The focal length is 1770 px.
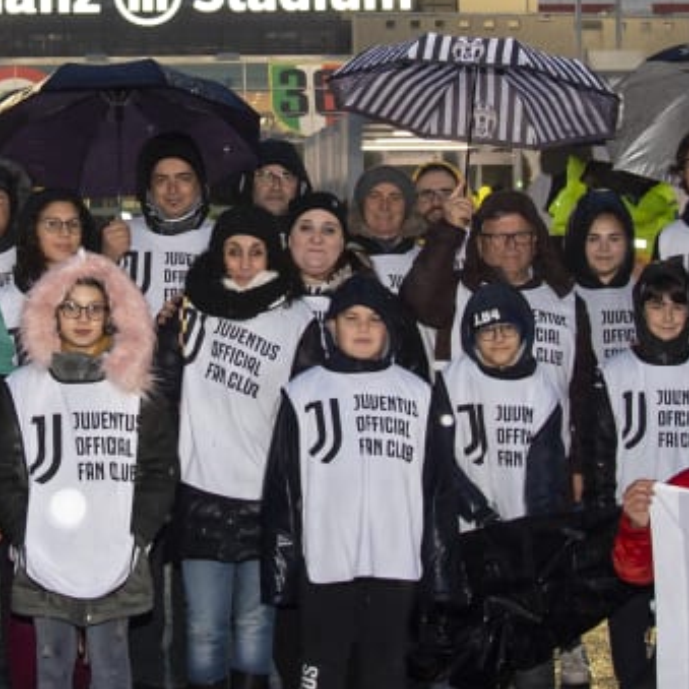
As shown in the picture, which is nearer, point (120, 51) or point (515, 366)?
point (515, 366)

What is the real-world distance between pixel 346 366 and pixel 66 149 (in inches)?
122

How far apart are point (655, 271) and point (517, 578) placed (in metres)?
1.25

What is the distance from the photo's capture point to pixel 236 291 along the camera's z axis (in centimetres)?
628

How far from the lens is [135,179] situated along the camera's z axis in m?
8.51

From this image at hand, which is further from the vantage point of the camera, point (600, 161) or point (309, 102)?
point (309, 102)

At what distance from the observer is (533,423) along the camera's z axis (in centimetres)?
630

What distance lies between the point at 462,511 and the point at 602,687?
1.47 metres

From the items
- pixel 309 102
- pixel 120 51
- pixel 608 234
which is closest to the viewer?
pixel 608 234

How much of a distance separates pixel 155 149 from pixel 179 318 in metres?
1.13

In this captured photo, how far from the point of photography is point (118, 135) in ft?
28.0

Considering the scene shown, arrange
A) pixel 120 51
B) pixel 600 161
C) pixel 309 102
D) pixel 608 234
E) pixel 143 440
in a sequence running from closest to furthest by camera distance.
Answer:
pixel 143 440 → pixel 608 234 → pixel 600 161 → pixel 309 102 → pixel 120 51

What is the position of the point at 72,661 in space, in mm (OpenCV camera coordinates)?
(-835, 967, 5543)

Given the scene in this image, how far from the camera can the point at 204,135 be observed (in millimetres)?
8345

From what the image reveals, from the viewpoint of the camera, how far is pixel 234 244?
20.7ft

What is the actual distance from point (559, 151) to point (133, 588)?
14.9ft

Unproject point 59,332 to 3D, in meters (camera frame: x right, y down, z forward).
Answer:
(-0.89, -0.04, 5.56)

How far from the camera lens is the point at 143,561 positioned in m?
5.54

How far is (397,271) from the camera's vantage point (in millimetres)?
7977

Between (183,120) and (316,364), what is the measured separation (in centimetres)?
276

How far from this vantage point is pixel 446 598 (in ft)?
19.3

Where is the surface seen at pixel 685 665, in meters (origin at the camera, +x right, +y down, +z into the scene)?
(0.98, 0.92, 5.20)

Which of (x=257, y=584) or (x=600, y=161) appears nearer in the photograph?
(x=257, y=584)
